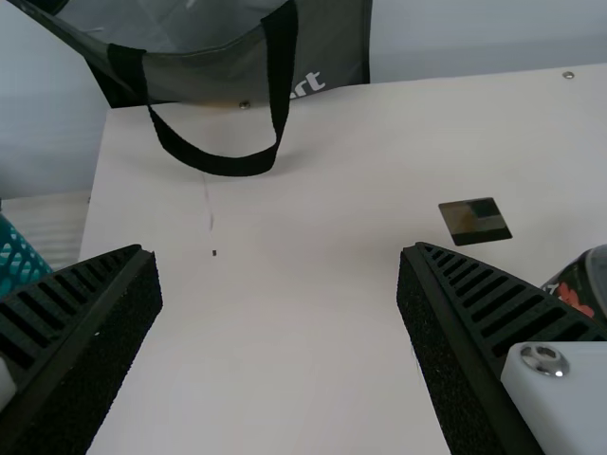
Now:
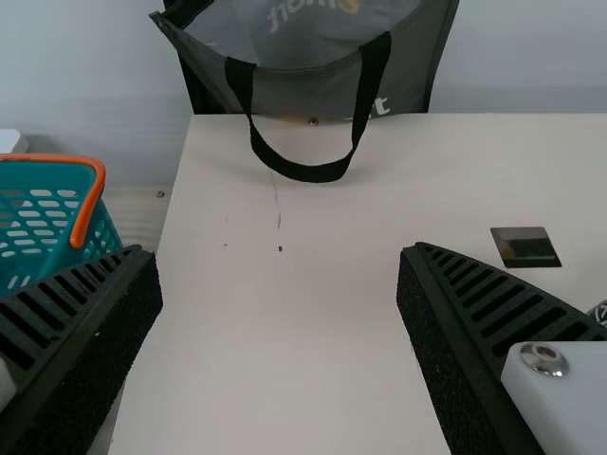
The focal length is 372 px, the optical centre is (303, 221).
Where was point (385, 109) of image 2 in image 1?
[320, 84]
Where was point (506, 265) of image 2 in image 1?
[457, 242]
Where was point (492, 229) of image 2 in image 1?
[440, 205]
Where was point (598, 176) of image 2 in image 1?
[544, 137]
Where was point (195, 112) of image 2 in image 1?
[112, 106]
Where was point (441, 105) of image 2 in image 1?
[386, 72]
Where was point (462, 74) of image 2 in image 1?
[404, 37]
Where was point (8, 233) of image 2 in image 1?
out of view
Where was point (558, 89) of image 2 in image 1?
[502, 45]
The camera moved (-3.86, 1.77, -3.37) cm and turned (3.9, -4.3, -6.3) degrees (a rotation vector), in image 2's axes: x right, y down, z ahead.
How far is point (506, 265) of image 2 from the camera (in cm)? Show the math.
Match in image 1: (457, 242)
Lens distortion: small
With the camera's turn undone = (457, 242) rotated by (-3.9, 4.3, 6.3) degrees = (487, 288)
Disparity in y = 288 − 265 = 23 px
Pixels from centre = 288 − 221 = 67 px
Depth = (focal length × move down − pixels from centre × move ahead) / disparity = (372 × 1.77 − 67 × (-3.37)) / 23 = (658.44 − (-225.79)) / 23 = 884.23 / 23 = 38.4 cm
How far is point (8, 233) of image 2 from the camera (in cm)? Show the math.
Match in image 1: out of view, so can't triangulate
Estimated depth ≈ 48.7 cm
